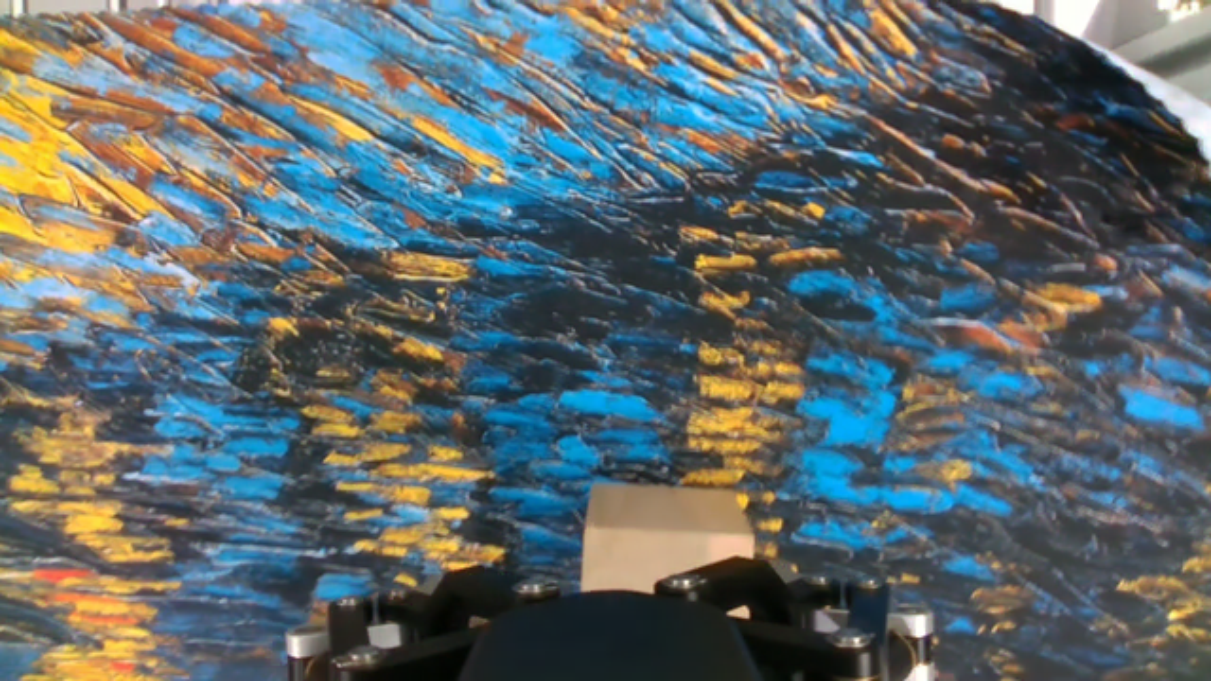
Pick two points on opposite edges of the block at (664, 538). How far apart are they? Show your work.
Real size ≈ 5.7 cm
Edges: (585, 536), (753, 542)
Apparent size = √((753 - 585)² + (542 - 536)²) = 168 px
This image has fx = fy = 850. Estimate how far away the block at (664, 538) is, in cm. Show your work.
Depth = focal length · real size / apparent size = 850 · 5.7 / 168 = 28.8 cm
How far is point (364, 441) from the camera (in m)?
0.35
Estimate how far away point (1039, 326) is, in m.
0.34
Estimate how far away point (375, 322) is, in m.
0.34
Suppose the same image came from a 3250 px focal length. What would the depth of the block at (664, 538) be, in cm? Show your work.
Depth = focal length · real size / apparent size = 3250 · 5.7 / 168 = 110.3 cm
